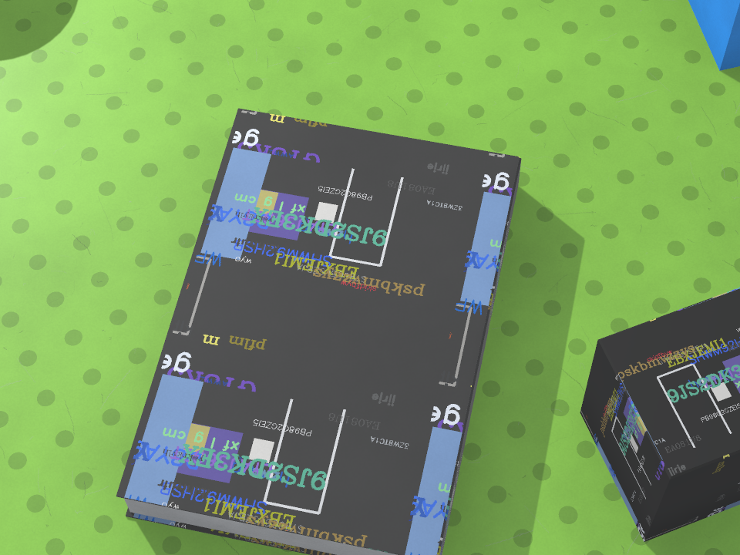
Of the spot at pixel (x=240, y=16) and the spot at pixel (x=229, y=291), which lies nearer to the camera? Tell me briefly.
=> The spot at pixel (x=229, y=291) is closer.
How far is the spot at pixel (x=314, y=533) from me, looking through this camera (centimeters)? Tell me briefly.
=> Approximately 62 cm.
Is the spot at pixel (x=312, y=284) less than 30 cm away from where the picture was taken?
=> No.
How far away from the viewer does the spot at pixel (x=385, y=237) sit (centimeters)? Tell me briefly.
=> Maybe 69 cm.
Where along the depth axis is the spot at pixel (x=459, y=285), counting from the camera (centimeters)? Tell me briefly.
=> Estimated at 68 cm.
